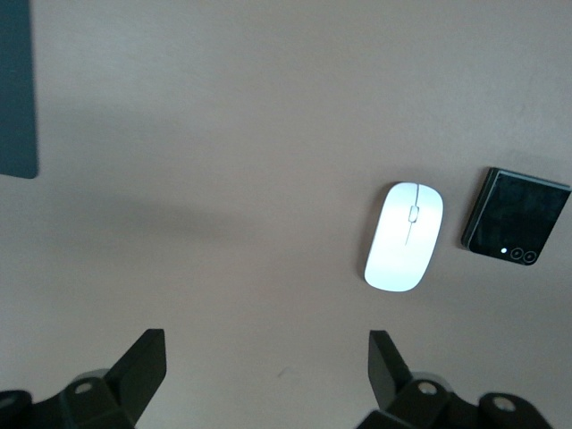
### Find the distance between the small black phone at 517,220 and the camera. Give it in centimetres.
It's 32.6 centimeters away.

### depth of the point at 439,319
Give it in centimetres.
37.4 centimeters, roughly.

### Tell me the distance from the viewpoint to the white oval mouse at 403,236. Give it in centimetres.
Somewhere near 32.6 centimeters.

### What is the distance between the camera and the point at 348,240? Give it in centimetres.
I'd estimate 35.5 centimeters.

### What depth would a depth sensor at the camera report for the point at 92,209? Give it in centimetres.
It's roughly 35.8 centimeters from the lens.

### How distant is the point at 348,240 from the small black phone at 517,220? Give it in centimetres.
16.1 centimeters

